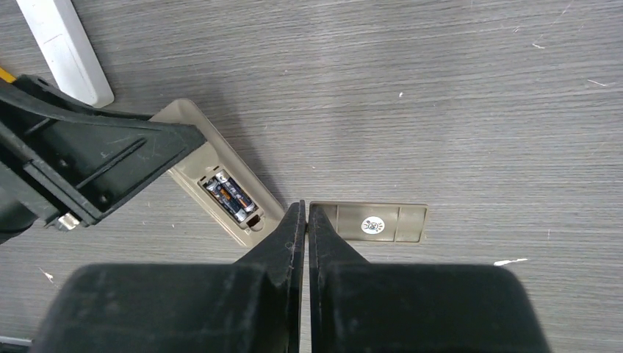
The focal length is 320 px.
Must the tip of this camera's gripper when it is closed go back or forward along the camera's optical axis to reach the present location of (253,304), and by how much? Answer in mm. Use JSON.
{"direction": "back", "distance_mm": 114}

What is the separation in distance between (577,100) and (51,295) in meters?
0.571

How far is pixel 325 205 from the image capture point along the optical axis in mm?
148

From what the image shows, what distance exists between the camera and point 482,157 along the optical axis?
0.246 meters

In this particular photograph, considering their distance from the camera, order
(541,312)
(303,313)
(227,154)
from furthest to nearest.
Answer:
(541,312), (227,154), (303,313)

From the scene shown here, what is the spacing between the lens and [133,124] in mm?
198

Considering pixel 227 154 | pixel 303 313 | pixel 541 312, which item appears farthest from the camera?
pixel 541 312

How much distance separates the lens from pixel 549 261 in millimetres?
256

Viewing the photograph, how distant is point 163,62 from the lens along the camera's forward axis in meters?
0.277

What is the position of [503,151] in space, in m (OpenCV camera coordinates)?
(0.146, -0.020, 0.241)

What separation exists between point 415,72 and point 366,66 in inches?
1.47

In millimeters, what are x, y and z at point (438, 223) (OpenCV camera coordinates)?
(106, 39, 266)

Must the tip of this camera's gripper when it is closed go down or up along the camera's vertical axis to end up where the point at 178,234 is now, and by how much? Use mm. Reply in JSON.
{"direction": "down", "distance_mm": 42}

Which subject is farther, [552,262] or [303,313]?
[552,262]

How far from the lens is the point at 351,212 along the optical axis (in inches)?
5.79

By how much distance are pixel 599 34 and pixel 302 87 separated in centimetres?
20.7

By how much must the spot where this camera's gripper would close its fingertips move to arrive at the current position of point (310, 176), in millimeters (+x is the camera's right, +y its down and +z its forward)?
(0, -18, 129)

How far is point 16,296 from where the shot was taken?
0.400 meters

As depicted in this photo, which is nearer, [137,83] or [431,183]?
[431,183]

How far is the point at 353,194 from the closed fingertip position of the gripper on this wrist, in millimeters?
131

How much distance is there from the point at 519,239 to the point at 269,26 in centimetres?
26.5

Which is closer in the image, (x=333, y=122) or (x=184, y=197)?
(x=333, y=122)

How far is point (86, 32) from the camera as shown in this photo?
0.935 feet

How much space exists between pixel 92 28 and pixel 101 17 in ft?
0.046

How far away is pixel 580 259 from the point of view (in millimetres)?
251

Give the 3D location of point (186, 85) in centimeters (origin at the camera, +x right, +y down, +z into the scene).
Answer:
(-11.2, -8.1, 27.9)

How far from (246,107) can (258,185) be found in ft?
0.227
